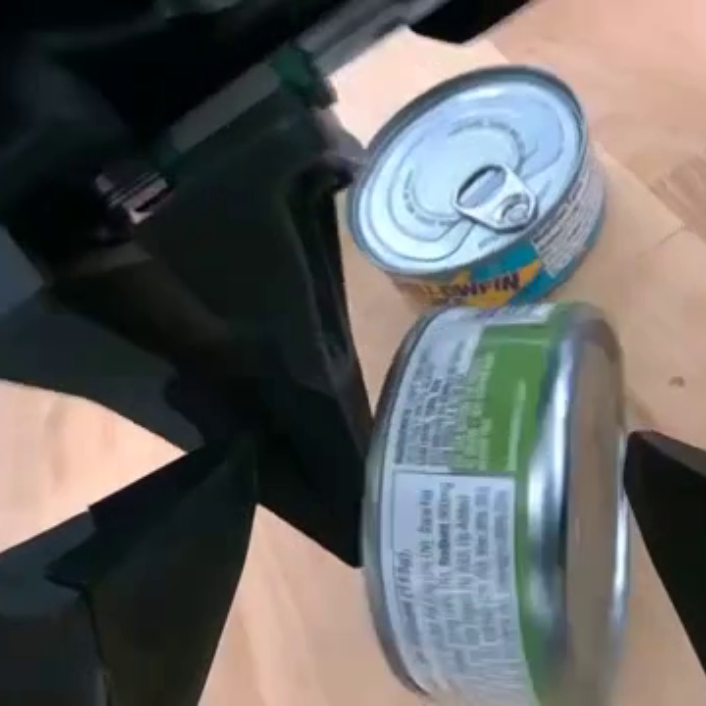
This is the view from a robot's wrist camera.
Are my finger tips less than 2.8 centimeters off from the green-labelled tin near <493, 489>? Yep
